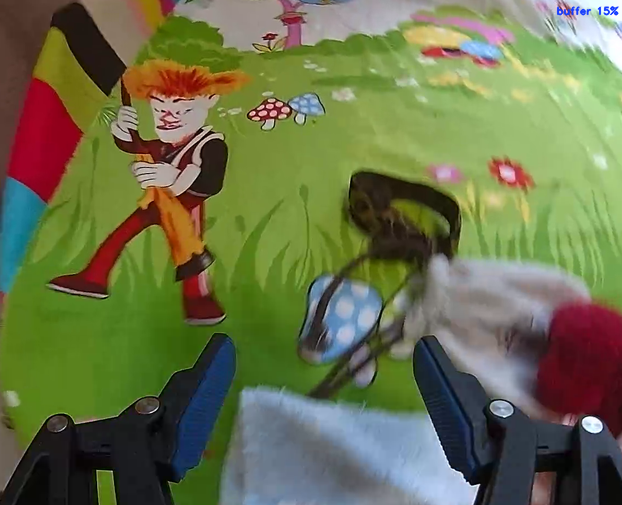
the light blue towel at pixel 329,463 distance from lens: 5 inches
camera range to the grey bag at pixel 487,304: 6 inches
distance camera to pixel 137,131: 9 inches
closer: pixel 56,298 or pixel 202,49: Pixel 56,298
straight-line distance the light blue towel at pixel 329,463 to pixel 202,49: 15 inches
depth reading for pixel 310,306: 7 inches
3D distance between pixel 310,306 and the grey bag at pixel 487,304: 4 inches
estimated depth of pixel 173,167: 10 inches
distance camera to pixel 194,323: 7 inches
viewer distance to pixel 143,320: 7 inches
